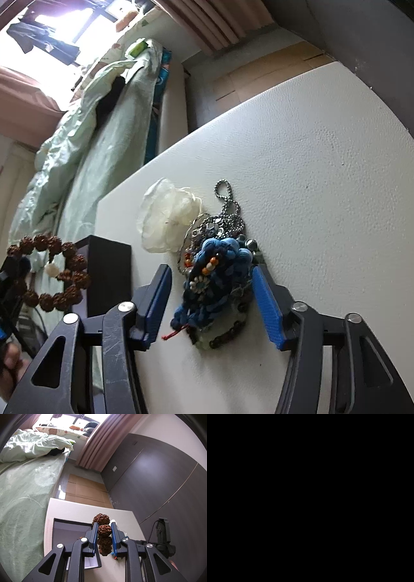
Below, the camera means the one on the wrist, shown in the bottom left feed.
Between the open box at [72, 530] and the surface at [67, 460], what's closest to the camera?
The open box at [72, 530]

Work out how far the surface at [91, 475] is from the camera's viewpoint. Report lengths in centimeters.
144.0 cm

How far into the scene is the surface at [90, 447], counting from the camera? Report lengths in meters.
1.105 m

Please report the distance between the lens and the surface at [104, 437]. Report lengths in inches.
39.2 in

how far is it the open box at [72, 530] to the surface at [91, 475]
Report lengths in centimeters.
141.5 cm

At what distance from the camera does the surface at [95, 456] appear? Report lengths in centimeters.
128.5 cm

